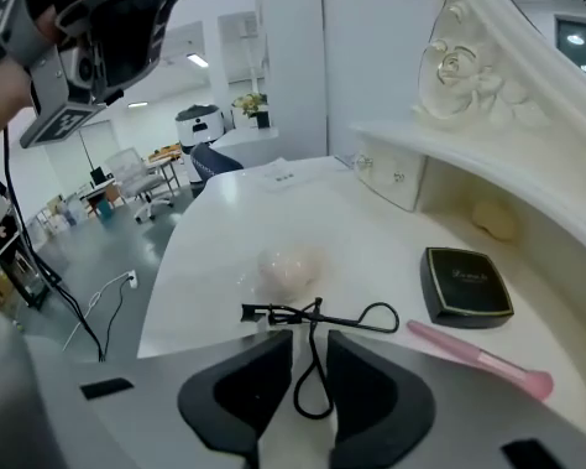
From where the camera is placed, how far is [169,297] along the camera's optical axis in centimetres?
14.9

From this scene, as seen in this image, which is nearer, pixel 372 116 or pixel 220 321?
pixel 220 321

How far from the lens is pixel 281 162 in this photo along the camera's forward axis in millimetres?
421

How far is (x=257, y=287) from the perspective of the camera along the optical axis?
0.489 ft

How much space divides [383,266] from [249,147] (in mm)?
895

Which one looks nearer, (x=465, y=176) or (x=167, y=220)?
(x=465, y=176)

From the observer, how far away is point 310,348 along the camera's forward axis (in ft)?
0.345

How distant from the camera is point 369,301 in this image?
0.125 metres

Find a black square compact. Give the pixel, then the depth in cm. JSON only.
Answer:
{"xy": [465, 287], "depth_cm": 9.8}

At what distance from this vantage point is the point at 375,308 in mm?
119

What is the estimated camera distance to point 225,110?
2.250 meters

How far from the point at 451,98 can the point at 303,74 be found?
0.727 meters

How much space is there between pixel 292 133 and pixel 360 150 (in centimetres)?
68.1

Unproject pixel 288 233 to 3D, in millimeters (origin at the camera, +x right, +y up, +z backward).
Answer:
(-5, 1, -204)

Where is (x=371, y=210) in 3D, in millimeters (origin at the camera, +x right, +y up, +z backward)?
(99, 30, -223)

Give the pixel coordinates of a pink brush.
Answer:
(481, 359)

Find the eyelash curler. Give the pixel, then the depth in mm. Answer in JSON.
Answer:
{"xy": [314, 322], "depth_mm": 118}

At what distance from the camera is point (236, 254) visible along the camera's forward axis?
0.187m

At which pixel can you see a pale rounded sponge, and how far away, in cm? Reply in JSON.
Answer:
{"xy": [291, 267], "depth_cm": 14.0}

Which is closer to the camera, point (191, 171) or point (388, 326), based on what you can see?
point (388, 326)

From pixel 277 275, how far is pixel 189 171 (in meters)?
2.434
